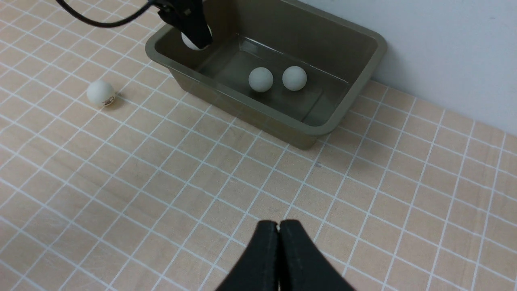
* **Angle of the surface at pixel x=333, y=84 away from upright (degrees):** 90 deg
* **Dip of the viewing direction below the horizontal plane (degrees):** 56 deg
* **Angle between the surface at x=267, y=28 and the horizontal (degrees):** 84 deg
